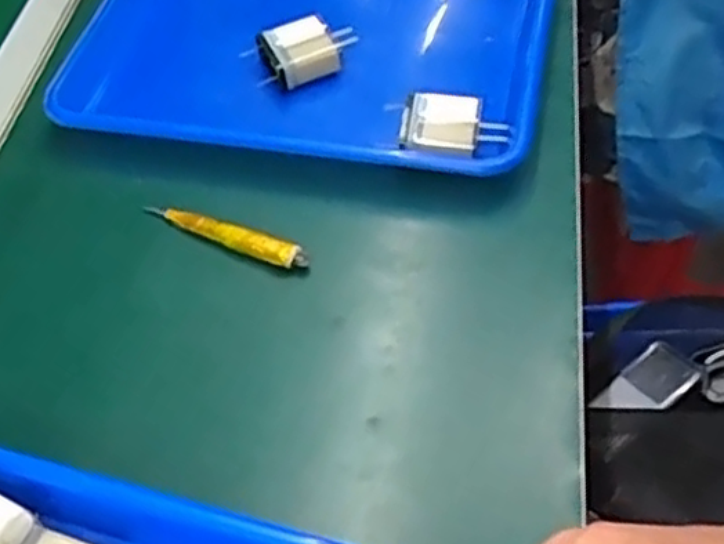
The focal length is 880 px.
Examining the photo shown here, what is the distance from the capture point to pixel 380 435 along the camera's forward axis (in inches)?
18.39

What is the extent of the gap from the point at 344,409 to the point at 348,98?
232mm

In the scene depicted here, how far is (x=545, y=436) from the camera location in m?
0.458

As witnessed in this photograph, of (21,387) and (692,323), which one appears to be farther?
(692,323)

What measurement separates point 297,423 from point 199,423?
2.14 inches

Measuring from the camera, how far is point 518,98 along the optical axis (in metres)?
0.580

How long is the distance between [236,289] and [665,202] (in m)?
0.642

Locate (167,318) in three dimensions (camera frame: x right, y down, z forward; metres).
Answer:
(-0.114, 0.027, 0.516)

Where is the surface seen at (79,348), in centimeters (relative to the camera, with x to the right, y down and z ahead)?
(-16.3, 4.4, 50.8)

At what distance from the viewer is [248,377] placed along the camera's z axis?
1.605 feet

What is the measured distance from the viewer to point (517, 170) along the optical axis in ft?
1.795

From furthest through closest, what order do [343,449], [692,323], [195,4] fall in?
1. [692,323]
2. [195,4]
3. [343,449]

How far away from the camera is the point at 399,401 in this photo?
47.7 cm

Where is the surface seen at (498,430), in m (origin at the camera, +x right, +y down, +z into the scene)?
(0.072, 0.083, 0.465)

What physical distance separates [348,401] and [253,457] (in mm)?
59

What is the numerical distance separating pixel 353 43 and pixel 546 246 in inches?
8.51

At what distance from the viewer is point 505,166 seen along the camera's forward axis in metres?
0.537

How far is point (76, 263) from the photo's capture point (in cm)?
54.2

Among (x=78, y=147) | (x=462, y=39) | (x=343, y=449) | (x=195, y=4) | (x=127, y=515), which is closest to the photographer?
(x=127, y=515)

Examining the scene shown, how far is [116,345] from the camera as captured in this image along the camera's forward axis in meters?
0.508

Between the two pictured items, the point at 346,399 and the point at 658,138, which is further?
the point at 658,138

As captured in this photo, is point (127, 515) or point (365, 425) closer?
point (127, 515)

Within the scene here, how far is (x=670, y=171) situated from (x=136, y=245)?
0.630 metres
